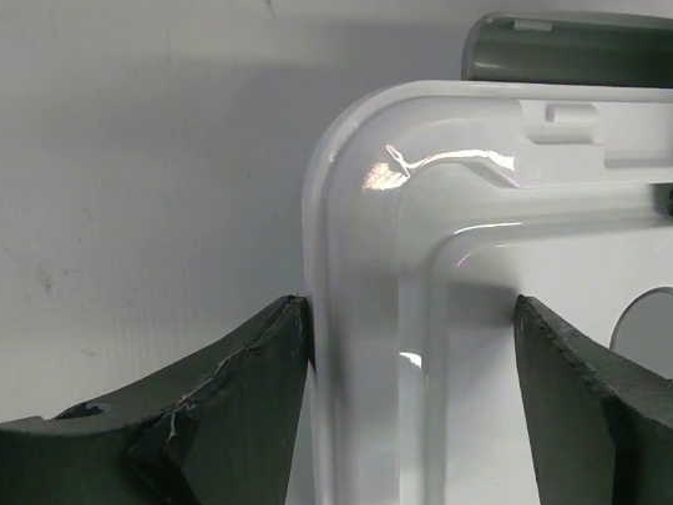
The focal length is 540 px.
Query: What is the direct line distance between pixel (429, 190) and pixel (107, 252)?
(A) 11.2 centimeters
(B) 18.4 centimeters
(C) 6.8 centimeters
(D) 30.4 centimeters
Result: (B) 18.4 centimeters
Query: In this picture, how far from the camera is pixel (121, 314)?
(A) 59.7 centimeters
(B) 40.3 centimeters
(C) 88.5 centimeters
(D) 27.2 centimeters
Result: (D) 27.2 centimeters
Query: Distance of pixel (153, 429) from the lens?
(A) 3.2 centimeters
(B) 6.6 centimeters
(C) 13.5 centimeters
(D) 1.6 centimeters
Result: (B) 6.6 centimeters
Query: Length of the straight line joining pixel (147, 181) and pixel (153, 429)?
(A) 33.1 centimeters
(B) 21.3 centimeters
(C) 8.8 centimeters
(D) 13.6 centimeters
Result: (B) 21.3 centimeters
Query: Give the depth of pixel (428, 34) relative to the camera.
(A) 5.9 centimeters
(B) 12.7 centimeters
(C) 27.4 centimeters
Result: (C) 27.4 centimeters
Query: Judging from the image, how far is pixel (428, 34) from pixel (81, 212)?
(A) 18.7 centimeters
(B) 12.1 centimeters
(C) 7.8 centimeters
Result: (A) 18.7 centimeters
Query: Which is farther away in this picture, pixel (429, 190) or pixel (81, 212)?
(A) pixel (429, 190)
(B) pixel (81, 212)
Result: (B) pixel (81, 212)
